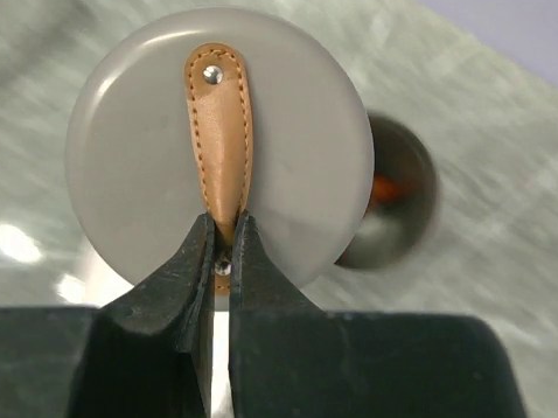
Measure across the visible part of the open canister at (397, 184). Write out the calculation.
Real span ~ 9.3 cm
Edges: (379, 268), (409, 130)
Span in pixels = sqrt((409 - 379)**2 + (268 - 130)**2) = 141 px
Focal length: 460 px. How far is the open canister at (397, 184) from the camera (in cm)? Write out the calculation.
Distance from the camera = focal length * real span / span in pixels = 460 * 9.3 / 141 = 30.3 cm
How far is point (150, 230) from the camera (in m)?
0.155
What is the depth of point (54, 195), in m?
0.462
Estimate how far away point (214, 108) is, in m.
0.141
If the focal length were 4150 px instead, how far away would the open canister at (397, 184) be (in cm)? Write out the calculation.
Distance from the camera = focal length * real span / span in pixels = 4150 * 9.3 / 141 = 273.7 cm
